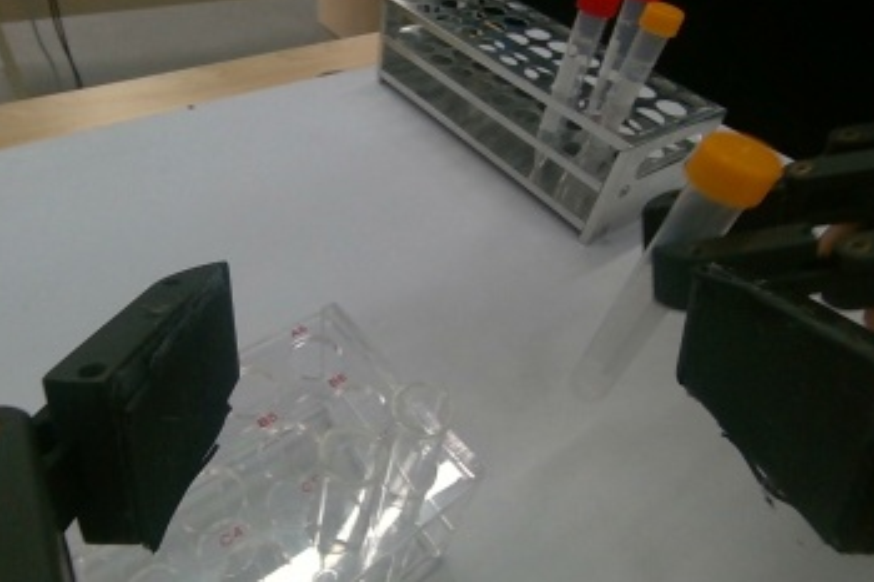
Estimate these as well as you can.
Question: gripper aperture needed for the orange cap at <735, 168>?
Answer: 2.1 cm

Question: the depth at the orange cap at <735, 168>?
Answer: It's about 13.8 cm away.

